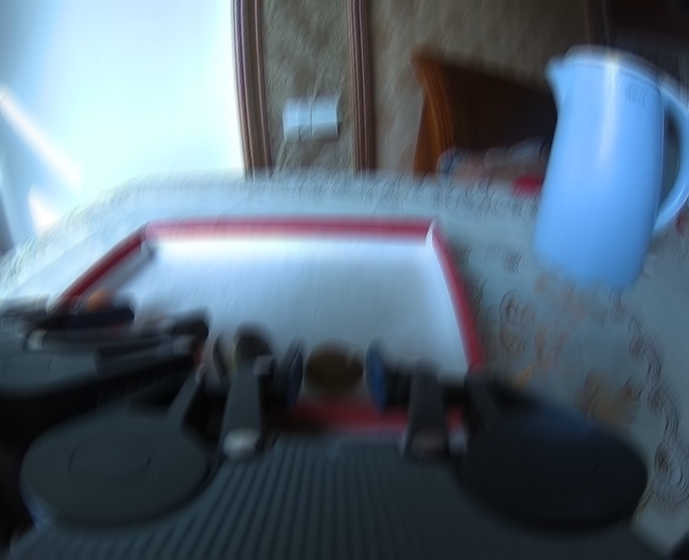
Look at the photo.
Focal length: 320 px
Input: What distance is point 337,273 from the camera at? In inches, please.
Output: about 11.0 inches
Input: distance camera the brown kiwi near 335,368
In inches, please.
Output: about 5.5 inches
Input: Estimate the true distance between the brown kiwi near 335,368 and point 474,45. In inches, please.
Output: about 59.8 inches
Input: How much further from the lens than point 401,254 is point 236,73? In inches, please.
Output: about 17.7 inches
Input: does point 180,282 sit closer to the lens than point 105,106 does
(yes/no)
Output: yes
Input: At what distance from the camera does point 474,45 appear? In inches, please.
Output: about 41.5 inches
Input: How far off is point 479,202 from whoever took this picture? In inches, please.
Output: about 17.5 inches
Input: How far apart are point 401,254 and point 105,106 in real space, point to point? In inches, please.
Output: about 37.5 inches
